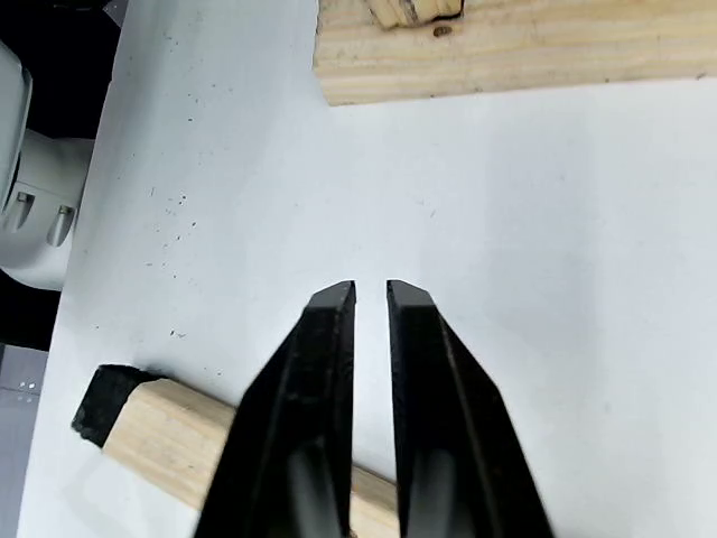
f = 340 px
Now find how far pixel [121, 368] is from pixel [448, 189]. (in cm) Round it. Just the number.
20
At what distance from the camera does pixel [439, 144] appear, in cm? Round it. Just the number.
17
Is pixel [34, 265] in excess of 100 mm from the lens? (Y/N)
Y
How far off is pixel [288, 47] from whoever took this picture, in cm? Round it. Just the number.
21
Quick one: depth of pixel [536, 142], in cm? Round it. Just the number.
16
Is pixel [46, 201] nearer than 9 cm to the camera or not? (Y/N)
N
